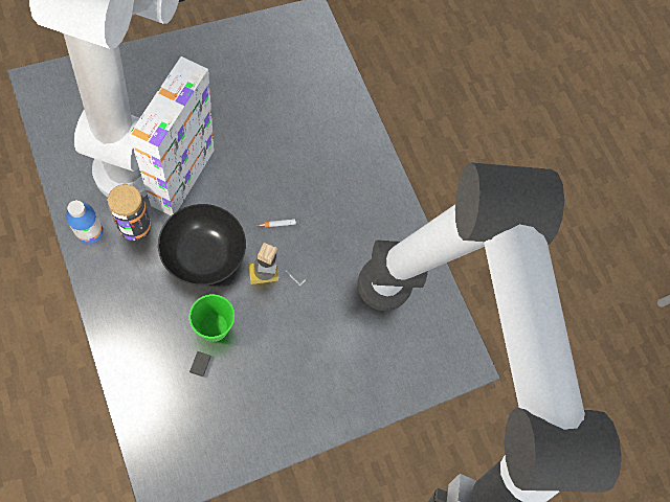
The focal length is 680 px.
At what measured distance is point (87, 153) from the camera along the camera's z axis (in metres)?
1.28

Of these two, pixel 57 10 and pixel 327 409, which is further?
pixel 327 409

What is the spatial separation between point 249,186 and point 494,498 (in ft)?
2.94

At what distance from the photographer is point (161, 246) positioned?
136.6 cm

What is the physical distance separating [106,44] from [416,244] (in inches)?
21.41

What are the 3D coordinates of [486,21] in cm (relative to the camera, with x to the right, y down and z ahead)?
(61.5, -93.4, 276.2)

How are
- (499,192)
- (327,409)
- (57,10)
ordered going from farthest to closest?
(327,409) > (57,10) > (499,192)

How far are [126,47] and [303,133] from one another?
452mm

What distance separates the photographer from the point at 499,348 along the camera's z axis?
90.98 inches

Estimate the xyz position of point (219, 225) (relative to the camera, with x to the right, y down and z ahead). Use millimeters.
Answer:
(-242, -54, 1426)

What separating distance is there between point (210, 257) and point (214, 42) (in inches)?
21.04

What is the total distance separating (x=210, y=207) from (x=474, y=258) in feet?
4.14

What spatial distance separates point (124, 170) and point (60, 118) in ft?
0.81

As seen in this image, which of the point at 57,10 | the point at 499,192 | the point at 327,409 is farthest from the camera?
the point at 327,409

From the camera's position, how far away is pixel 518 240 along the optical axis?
2.404 feet

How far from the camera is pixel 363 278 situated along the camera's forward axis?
55.71 inches

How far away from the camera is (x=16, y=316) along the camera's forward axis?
2132 mm

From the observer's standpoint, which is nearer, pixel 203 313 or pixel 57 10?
pixel 57 10

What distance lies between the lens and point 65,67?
1.52 m

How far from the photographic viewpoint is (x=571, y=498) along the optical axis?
217.8cm

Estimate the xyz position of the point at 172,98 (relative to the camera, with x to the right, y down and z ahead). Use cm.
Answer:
(-28.2, -26.4, 118.1)

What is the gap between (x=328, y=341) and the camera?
54.99 inches

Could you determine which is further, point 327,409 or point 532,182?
point 327,409
